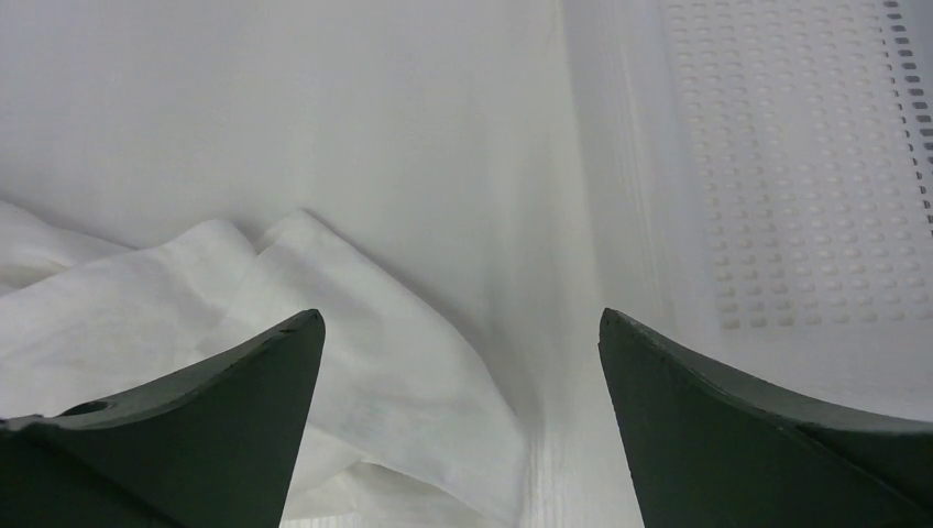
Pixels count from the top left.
Prompt: Estimate the straight-line distance from the gripper tips to the white cloth @ 413,457. Give it in inches. Tell me briefly.
Response: My estimate: 6.1 in.

